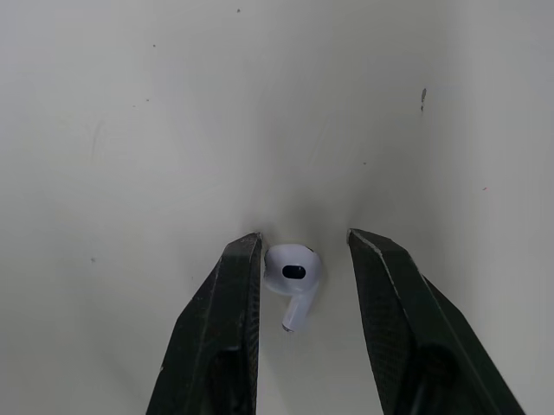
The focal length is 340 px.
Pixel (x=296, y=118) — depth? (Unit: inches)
3.8 inches
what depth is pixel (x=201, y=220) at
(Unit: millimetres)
104 millimetres
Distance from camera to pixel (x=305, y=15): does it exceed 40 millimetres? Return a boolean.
true
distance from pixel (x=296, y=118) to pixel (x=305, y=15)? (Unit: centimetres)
2.6 centimetres
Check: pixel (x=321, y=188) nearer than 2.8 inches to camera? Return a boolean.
false
